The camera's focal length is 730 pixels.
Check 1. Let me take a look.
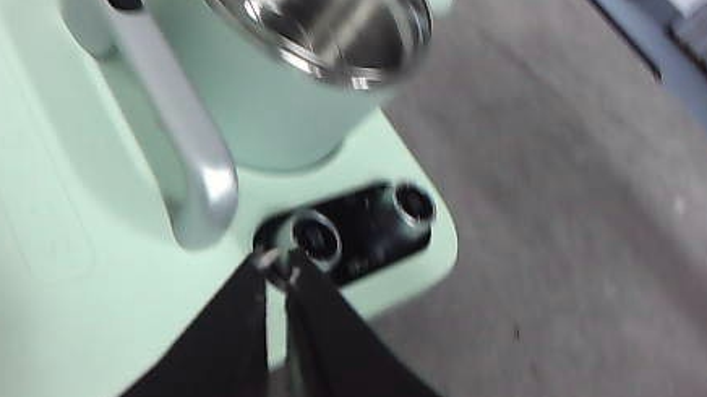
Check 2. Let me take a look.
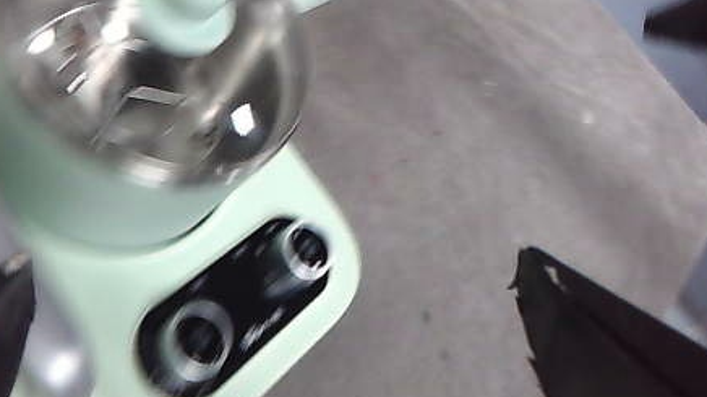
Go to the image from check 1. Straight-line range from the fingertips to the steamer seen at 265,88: 24.2 centimetres.
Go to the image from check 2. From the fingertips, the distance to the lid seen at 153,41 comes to 22.2 centimetres.
